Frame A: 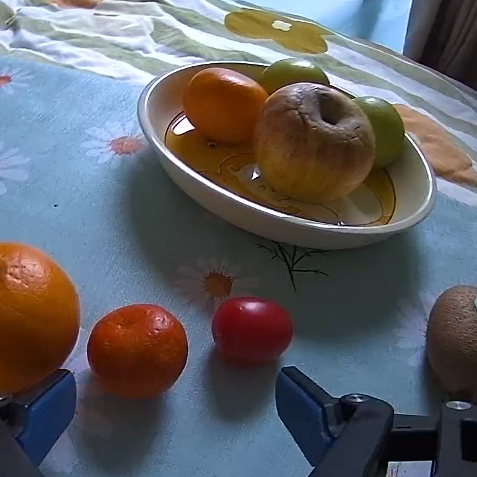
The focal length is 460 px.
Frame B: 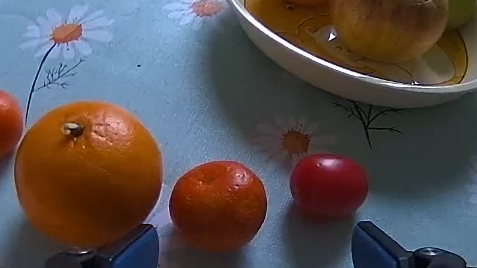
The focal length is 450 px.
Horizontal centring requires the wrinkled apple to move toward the left.
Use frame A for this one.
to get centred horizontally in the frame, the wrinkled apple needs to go left.
